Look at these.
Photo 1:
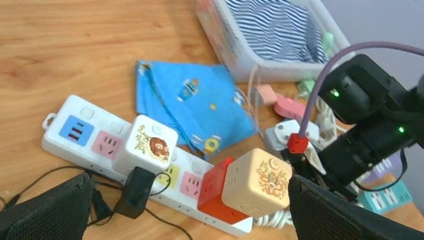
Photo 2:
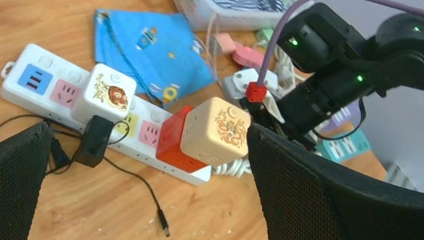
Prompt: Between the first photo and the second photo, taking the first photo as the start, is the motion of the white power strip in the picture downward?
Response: no

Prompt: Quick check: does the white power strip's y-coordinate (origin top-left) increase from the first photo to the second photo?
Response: no

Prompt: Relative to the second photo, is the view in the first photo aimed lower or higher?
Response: higher

